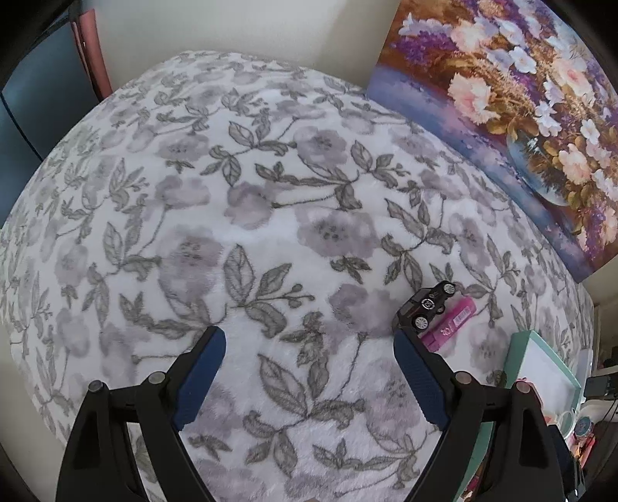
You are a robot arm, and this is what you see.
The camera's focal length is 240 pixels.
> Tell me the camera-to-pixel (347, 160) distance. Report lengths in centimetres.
About 24.8 centimeters
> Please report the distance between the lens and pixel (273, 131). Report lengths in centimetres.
About 25.3 centimeters
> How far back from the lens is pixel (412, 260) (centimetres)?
About 21.5 centimeters
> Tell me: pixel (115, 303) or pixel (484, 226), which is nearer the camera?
Pixel (115, 303)
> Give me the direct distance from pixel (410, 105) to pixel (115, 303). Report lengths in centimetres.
About 45.8 centimeters
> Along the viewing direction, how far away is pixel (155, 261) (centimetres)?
About 18.4 centimeters
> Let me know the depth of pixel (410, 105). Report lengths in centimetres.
About 28.3 centimeters
